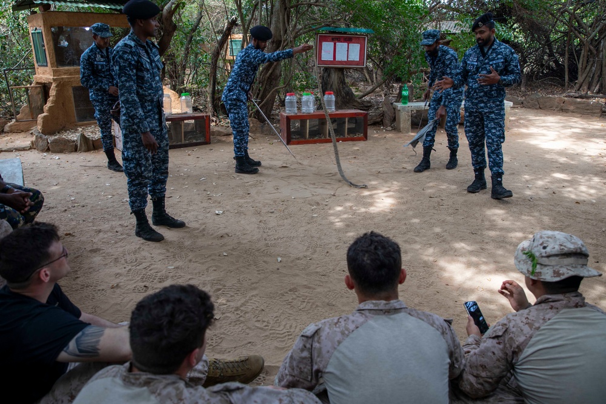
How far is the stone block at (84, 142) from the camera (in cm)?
743.4
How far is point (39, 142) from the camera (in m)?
7.473
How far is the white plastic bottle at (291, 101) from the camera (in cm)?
767.6
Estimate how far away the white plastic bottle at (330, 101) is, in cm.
809.4
